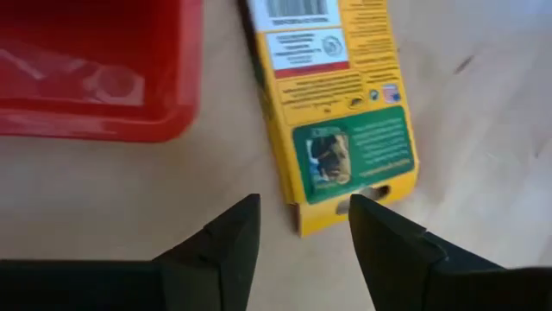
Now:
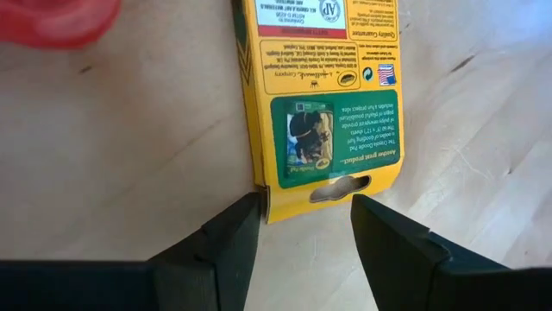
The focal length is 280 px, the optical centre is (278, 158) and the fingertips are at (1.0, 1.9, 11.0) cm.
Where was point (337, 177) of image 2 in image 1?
[358, 189]
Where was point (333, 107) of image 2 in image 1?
[346, 128]
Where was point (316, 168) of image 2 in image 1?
[338, 183]
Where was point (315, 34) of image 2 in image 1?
[322, 69]
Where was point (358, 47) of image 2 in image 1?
[361, 73]
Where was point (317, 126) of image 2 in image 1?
[334, 147]
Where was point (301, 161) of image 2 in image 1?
[324, 179]
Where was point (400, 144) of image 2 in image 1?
[413, 153]
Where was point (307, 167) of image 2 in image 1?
[330, 183]
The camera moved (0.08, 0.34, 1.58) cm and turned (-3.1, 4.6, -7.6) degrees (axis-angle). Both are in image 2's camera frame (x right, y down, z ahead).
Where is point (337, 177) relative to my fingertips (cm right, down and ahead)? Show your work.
Match in image 1: (358, 189)
Lens distortion: small
Without the rotation = (358, 189) rotated by (3.1, -4.6, 7.6) degrees = (330, 182)
Disparity in x = 330 - 337 = -7 px, too small to triangulate
Depth by eye: about 11.3 cm
Right of the camera = (x - centre x) * depth / focal length = (337 - 278) * 11.3 / 280 = 2.4 cm
Down from the camera = (y - centre y) * depth / focal length = (177 - 158) * 11.3 / 280 = 0.8 cm
Offset = (right, down, depth) - fingertips = (2.4, 0.8, 11.3) - (1.0, 1.9, 11.0) = (1.4, -1.1, 0.3) cm
Between the fingers? maybe
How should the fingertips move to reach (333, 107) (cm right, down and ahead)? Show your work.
Match in image 1: (346, 128)
Lens distortion: small
Without the rotation = (346, 128) rotated by (3.1, -4.6, 7.6) degrees = (327, 121)
Disparity in y = 121 - 107 = 14 px
Pixels from centre = 121 - 158 = -37 px
Depth = (focal length * move down - pixels from centre * move ahead) / disparity = (280 * 0.34 - (-37) * 1.58) / 14 = (95.2 - (-58.46)) / 14 = 153.66 / 14 = 11.0 cm
Right of the camera = (x - centre x) * depth / focal length = (333 - 278) * 11.0 / 280 = 2.2 cm
Down from the camera = (y - centre y) * depth / focal length = (107 - 158) * 11.0 / 280 = -2.0 cm
Offset = (right, down, depth) - fingertips = (2.2, -2.0, 11.0) - (1.0, 1.9, 11.0) = (1.2, -3.9, 0.0) cm
Between the fingers? no
